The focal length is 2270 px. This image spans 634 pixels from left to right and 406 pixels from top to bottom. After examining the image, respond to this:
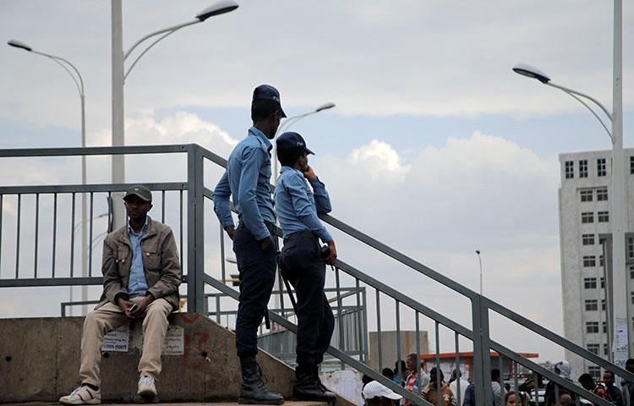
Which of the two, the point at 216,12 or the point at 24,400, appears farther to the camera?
the point at 216,12

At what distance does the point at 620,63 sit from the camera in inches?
1791

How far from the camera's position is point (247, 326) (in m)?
15.6

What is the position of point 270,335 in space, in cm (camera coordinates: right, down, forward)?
(-61, 171, 2936)

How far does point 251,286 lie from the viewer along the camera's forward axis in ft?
51.1

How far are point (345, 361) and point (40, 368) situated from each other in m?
2.38

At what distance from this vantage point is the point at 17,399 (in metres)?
17.3

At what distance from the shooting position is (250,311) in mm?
15562

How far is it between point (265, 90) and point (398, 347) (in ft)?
8.21

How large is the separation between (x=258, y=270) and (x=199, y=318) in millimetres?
1820

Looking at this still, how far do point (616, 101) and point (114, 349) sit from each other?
30.4 metres

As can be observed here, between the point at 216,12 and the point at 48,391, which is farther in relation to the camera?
the point at 216,12

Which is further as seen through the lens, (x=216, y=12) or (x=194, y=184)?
(x=216, y=12)

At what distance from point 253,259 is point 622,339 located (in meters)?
26.0

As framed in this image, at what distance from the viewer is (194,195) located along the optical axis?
1797cm

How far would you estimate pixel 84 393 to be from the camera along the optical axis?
15695mm

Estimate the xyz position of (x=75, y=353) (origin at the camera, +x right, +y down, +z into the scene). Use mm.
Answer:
(-1862, 1157, 17484)

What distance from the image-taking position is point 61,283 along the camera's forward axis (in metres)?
17.9

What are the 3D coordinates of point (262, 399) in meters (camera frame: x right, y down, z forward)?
(-0.37, 1.33, 15.38)

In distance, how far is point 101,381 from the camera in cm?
1720

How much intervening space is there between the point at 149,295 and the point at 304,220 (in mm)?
1448
